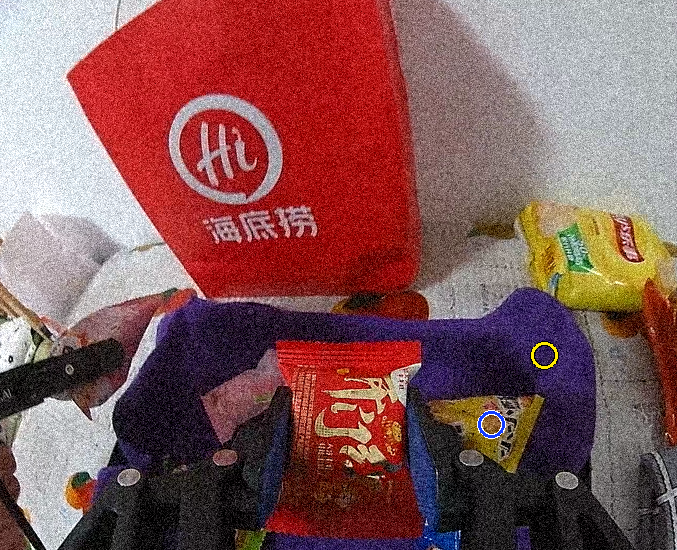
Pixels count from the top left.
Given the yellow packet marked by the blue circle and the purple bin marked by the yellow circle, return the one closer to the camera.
The yellow packet.
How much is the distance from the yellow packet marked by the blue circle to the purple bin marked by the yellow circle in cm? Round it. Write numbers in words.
Seven centimetres.
